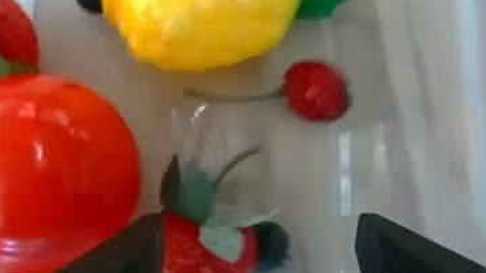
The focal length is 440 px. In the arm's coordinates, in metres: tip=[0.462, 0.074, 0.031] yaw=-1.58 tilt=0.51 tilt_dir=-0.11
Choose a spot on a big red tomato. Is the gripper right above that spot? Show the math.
Big red tomato: at (23, 169)
Where the gripper would land: (258, 235)
Error right in the picture: about -0.058 m
Error up in the picture: about 0.016 m
Picture right, in the arm's axes = (cos(yaw), sin(yaw)) = (cos(-1.58), sin(-1.58)) = (-0.009, -1.000)
Picture up, in the arm's axes = (-sin(yaw), cos(yaw)) = (1.000, -0.009)
Move = error right * picture right + error up * picture up = -0.058 * (-0.009, -1.000) + 0.016 * (1.000, -0.009) = (0.017, 0.058) m
New position = tip + move = (0.462, 0.074) + (0.017, 0.058) = (0.479, 0.132) m
Length of the move = sqrt(0.017^2 + 0.058^2) = 0.060 m
Lined up (within 0.02 m)? 0.060 >= 0.02, so no
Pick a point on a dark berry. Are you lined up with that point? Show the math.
Dark berry: at (268, 245)
Where the gripper would land: (258, 235)
Error right in the picture: about 0.004 m
Error up in the picture: about -0.003 m
Picture right, in the arm's axes = (cos(yaw), sin(yaw)) = (cos(-1.58), sin(-1.58)) = (-0.009, -1.000)
Picture up, in the arm's axes = (-sin(yaw), cos(yaw)) = (1.000, -0.009)
Move = error right * picture right + error up * picture up = 0.004 * (-0.009, -1.000) + (-0.003) * (1.000, -0.009) = (-0.003, -0.004) m
New position = tip + move = (0.462, 0.074) + (-0.003, -0.004) = (0.459, 0.070) m
Length of the move = sqrt((-0.003)^2 + (-0.004)^2) = 0.005 m
Lined up (within 0.02 m)? 0.005 < 0.02, so yes
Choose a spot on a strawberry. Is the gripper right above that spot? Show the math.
Strawberry: at (199, 257)
Where the gripper would land: (258, 235)
Error right in the picture: about -0.018 m
Error up in the picture: about -0.006 m
Picture right, in the arm's axes = (cos(yaw), sin(yaw)) = (cos(-1.58), sin(-1.58)) = (-0.009, -1.000)
Picture up, in the arm's axes = (-sin(yaw), cos(yaw)) = (1.000, -0.009)
Move = error right * picture right + error up * picture up = -0.018 * (-0.009, -1.000) + (-0.006) * (1.000, -0.009) = (-0.006, 0.018) m
New position = tip + move = (0.462, 0.074) + (-0.006, 0.018) = (0.456, 0.092) m
Length of the move = sqrt((-0.006)^2 + 0.018^2) = 0.019 m
Lined up (within 0.02 m)? 0.019 < 0.02, so yes
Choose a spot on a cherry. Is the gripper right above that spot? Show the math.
Cherry: at (316, 90)
Where the gripper would land: (258, 235)
Error right in the picture: about 0.021 m
Error up in the picture: about 0.047 m
Picture right, in the arm's axes = (cos(yaw), sin(yaw)) = (cos(-1.58), sin(-1.58)) = (-0.009, -1.000)
Picture up, in the arm's axes = (-sin(yaw), cos(yaw)) = (1.000, -0.009)
Move = error right * picture right + error up * picture up = 0.021 * (-0.009, -1.000) + 0.047 * (1.000, -0.009) = (0.047, -0.021) m
New position = tip + move = (0.462, 0.074) + (0.047, -0.021) = (0.509, 0.053) m
Length of the move = sqrt(0.047^2 + (-0.021)^2) = 0.051 m
Lined up (within 0.02 m)? 0.051 >= 0.02, so no
